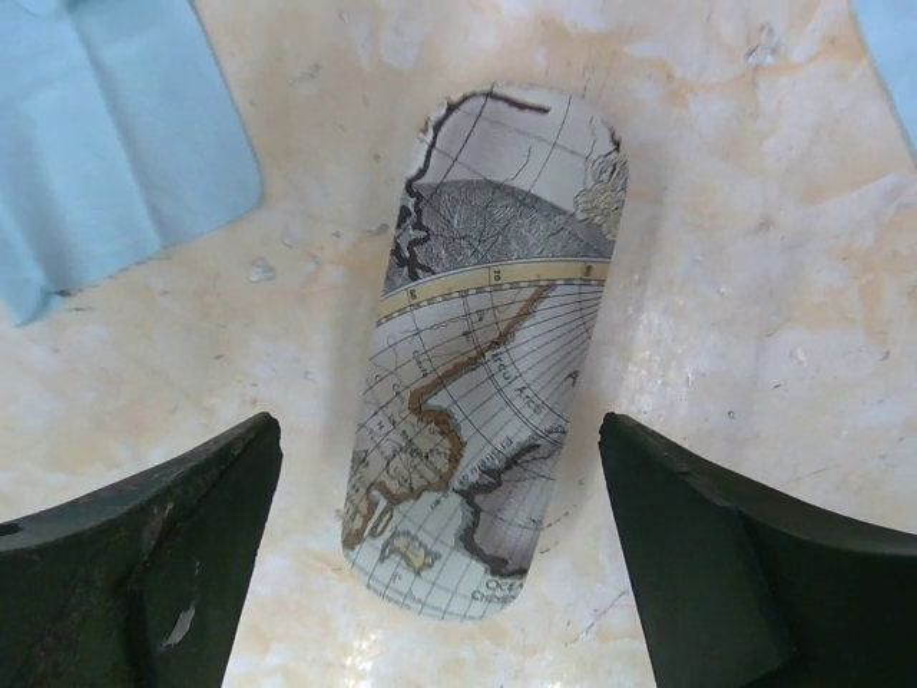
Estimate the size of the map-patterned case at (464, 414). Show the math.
Actual size ≈ 15.4 cm
Opposite edges: (421, 613), (537, 89)
Size in the image = sqrt((537 - 421)^2 + (613 - 89)^2) = 537 px
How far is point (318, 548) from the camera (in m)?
0.204
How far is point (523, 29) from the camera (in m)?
0.170
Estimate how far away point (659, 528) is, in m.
0.110
